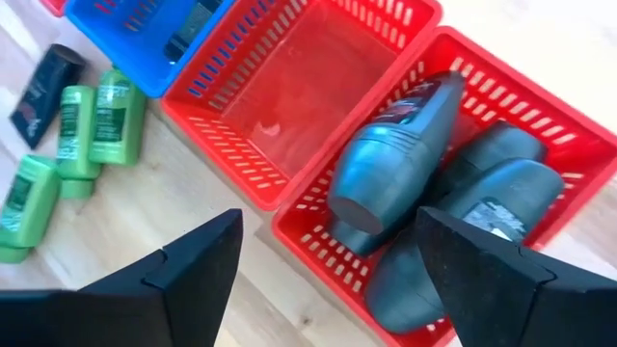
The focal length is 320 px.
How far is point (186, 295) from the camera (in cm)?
6.6
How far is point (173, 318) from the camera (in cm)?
6.1
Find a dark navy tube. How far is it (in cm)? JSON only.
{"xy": [43, 81], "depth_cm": 28.2}
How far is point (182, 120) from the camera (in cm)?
20.6
